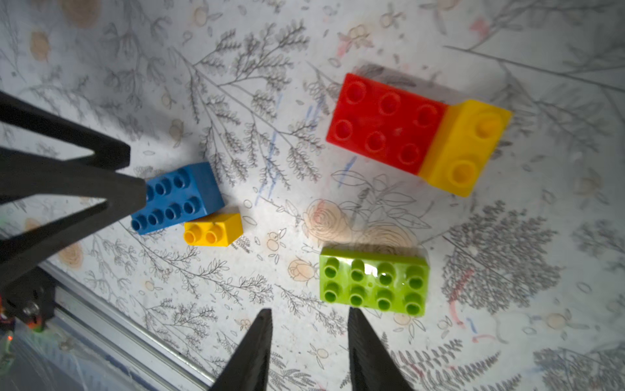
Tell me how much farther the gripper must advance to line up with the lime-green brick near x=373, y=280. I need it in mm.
35
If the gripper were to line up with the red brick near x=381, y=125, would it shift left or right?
right
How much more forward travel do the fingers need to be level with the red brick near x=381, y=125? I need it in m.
0.045
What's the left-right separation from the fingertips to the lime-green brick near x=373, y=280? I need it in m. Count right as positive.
+0.038
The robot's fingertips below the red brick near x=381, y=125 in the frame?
yes
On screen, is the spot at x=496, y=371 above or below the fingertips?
below
